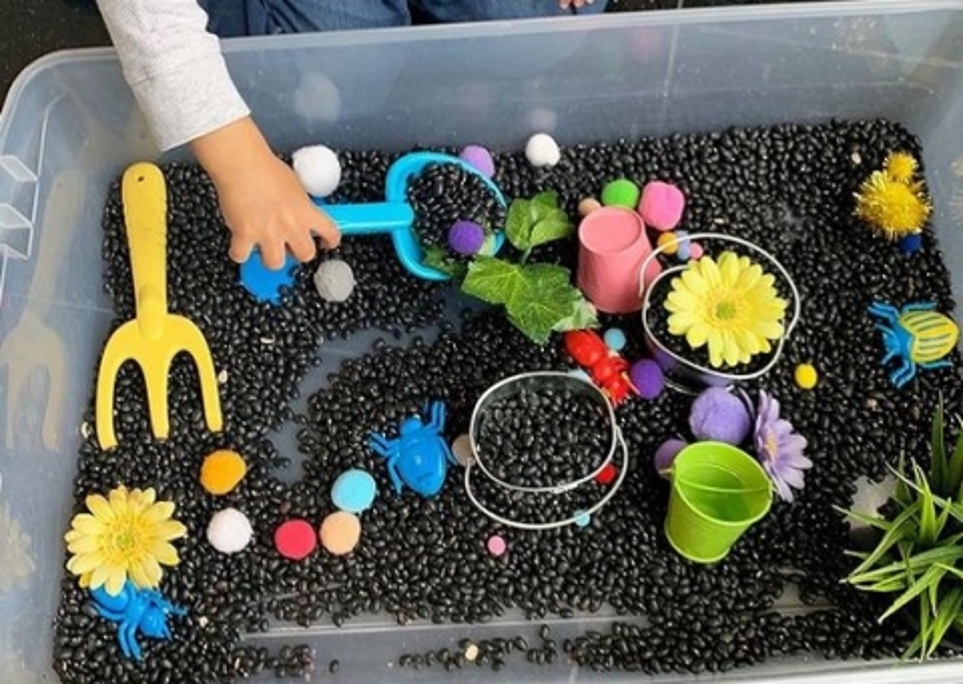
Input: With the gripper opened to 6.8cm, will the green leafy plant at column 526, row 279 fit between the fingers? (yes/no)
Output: No.
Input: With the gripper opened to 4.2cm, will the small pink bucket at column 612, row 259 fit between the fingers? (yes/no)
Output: No.
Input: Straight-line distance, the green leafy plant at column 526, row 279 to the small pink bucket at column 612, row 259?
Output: Approximately 0.061m.
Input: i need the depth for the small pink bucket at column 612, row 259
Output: Approximately 1.215m.
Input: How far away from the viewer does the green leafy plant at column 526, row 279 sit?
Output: Approximately 1.216m.
